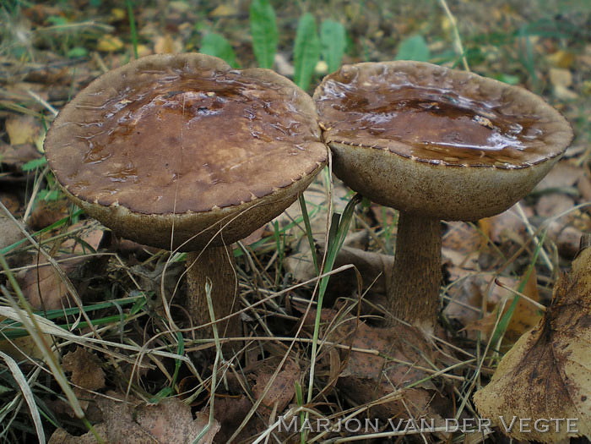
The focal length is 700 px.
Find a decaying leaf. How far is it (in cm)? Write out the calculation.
Pixel: (143, 424)
Endpoints: (56, 430), (216, 422)
Size in the image = sqrt((216 - 56)^2 + (430 - 422)^2) = 160 px
True size: about 5.1 cm
Distance = focal length * true size / size in the image = 700 * 5.1 / 160 = 22.3 cm
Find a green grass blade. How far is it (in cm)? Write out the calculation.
Pixel: (329, 264)
Endpoints: (307, 401), (353, 196)
Size in the image = sqrt((353 - 307)^2 + (401 - 196)^2) = 210 px
True size: about 7.9 cm
Distance = focal length * true size / size in the image = 700 * 7.9 / 210 = 26.3 cm
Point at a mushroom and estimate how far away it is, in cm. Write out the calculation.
Pixel: (187, 160)
Endpoints: (47, 134), (311, 180)
Size in the image = sqrt((311 - 47)^2 + (180 - 134)^2) = 268 px
True size: about 8.7 cm
Distance = focal length * true size / size in the image = 700 * 8.7 / 268 = 22.7 cm
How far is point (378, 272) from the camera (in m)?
0.314
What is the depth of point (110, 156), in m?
0.224
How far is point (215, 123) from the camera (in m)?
0.230
